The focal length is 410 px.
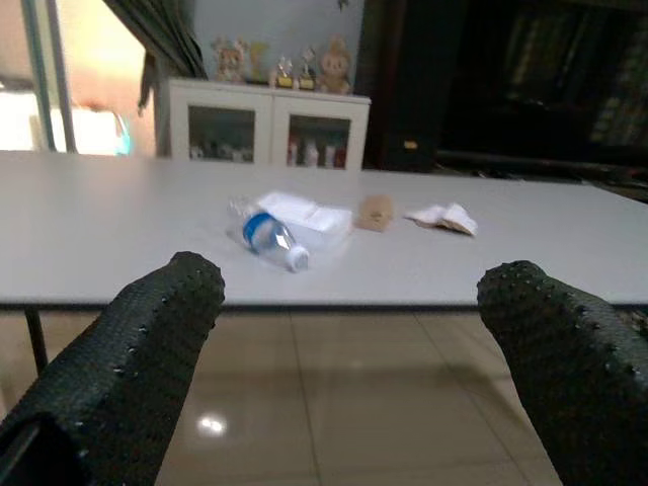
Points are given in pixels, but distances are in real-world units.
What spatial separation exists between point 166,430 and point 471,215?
767 millimetres

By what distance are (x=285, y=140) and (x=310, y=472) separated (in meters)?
1.02

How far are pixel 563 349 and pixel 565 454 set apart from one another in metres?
0.02

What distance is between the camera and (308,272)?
1.567 ft

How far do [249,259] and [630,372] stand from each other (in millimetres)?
451

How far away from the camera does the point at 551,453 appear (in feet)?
0.25

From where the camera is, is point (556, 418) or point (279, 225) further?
point (279, 225)

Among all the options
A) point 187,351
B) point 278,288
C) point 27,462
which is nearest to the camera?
point 27,462

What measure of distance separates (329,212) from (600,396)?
55.4 centimetres

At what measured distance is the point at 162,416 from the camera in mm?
70

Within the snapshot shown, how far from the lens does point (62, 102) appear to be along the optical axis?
1.54m

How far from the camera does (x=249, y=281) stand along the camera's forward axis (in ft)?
1.46

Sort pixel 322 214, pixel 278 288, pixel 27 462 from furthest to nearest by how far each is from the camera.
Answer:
pixel 322 214 > pixel 278 288 > pixel 27 462

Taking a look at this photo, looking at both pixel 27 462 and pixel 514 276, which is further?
pixel 514 276

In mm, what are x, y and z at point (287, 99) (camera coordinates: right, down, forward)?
(-112, -457, 1393)

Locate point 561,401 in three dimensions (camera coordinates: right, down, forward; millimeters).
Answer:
(44, 30, 74)

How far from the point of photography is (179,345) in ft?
0.26

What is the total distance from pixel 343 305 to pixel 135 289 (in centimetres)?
35.9

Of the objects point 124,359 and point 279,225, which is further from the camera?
point 279,225

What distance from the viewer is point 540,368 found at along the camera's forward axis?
0.08 metres

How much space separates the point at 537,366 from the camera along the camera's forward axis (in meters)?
0.08

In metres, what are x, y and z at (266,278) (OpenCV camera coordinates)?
(-0.059, 0.049, 0.455)

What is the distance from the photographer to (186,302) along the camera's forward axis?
0.08 m
